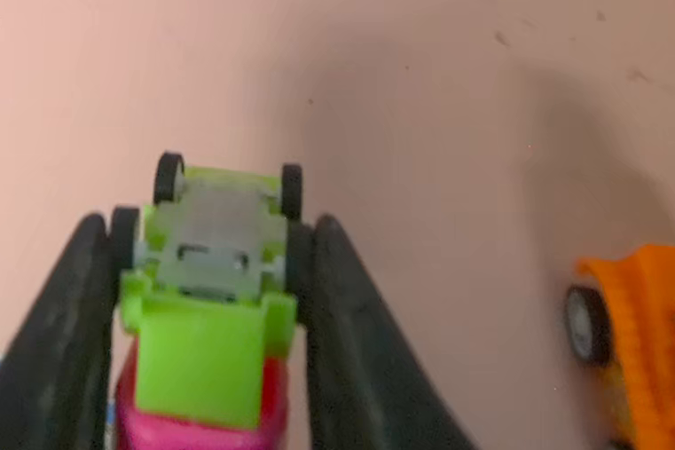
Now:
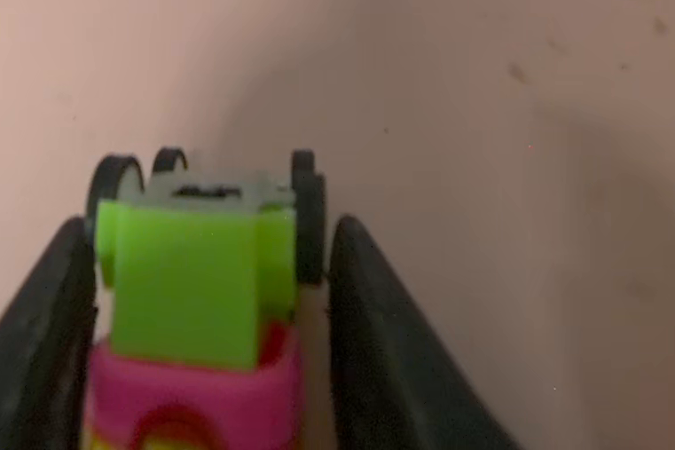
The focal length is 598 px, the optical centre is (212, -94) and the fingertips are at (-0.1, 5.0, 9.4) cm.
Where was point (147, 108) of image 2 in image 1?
[231, 43]
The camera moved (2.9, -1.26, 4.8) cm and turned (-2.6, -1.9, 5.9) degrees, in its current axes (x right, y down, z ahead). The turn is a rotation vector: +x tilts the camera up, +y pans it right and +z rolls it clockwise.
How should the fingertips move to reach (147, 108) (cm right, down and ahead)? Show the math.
In image 1: (231, 43)
Lens distortion: small
Without the rotation = (231, 43) rotated by (2.6, 1.9, -5.9) degrees = (263, 11)
Disparity in x = 263 - 147 = 116 px
Pixels from centre = 263 - 212 = 51 px
Depth = (focal length * move right - pixels from centre * move ahead) / disparity = (598 * 2.9 - 51 * 4.8) / 116 = (1734.2 - 244.8) / 116 = 1489.4 / 116 = 12.8 cm
Right of the camera ~ -1.4 cm
Down from the camera ~ 4.0 cm
Offset = (right, down, depth) - fingertips = (-1.4, 4.0, 12.8) - (-0.1, 5.0, 9.4) = (-1.3, -1.0, 3.4) cm
Would the fingertips close on that exact spot? no
